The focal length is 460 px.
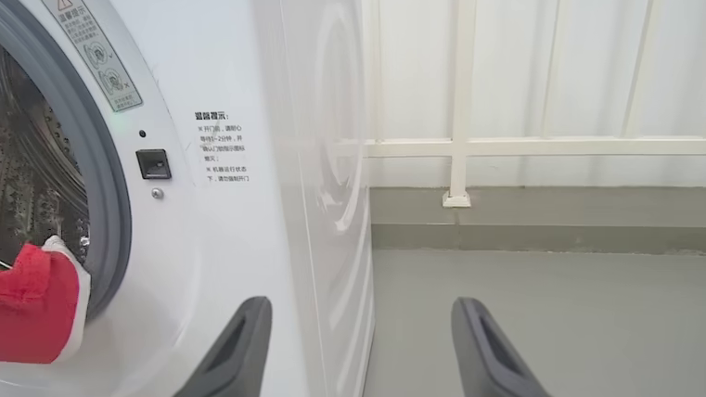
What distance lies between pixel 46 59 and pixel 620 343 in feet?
2.778

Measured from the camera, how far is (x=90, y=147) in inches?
12.24

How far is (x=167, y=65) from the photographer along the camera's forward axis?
0.266 metres

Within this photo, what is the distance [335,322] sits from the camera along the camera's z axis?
0.446m

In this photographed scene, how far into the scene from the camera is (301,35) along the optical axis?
327mm

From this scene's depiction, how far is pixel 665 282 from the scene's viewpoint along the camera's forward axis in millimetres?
883

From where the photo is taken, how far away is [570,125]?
107.0 cm

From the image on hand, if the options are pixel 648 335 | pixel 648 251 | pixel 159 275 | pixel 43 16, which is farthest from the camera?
pixel 648 251

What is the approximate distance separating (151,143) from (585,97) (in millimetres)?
1003

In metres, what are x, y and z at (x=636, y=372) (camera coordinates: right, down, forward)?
(0.432, 0.266, 0.680)

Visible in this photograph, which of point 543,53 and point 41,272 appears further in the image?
point 543,53

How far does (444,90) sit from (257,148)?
2.740ft

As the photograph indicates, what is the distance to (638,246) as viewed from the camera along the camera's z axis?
0.988 metres

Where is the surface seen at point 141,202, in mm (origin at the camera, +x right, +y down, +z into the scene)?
(-155, 3, 325)

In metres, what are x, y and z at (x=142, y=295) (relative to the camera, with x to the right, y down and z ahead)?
(-0.172, 0.078, 0.359)

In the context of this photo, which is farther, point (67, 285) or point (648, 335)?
point (648, 335)

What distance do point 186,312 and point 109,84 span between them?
0.170 meters

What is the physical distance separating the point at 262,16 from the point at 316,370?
0.271 m

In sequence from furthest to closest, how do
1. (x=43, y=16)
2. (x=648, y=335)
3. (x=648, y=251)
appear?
(x=648, y=251) > (x=648, y=335) > (x=43, y=16)

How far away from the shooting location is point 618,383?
66.1 centimetres

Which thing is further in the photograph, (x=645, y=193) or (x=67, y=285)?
(x=645, y=193)

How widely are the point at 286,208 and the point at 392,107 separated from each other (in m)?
0.812

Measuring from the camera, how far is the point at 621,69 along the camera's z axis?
101.1 centimetres
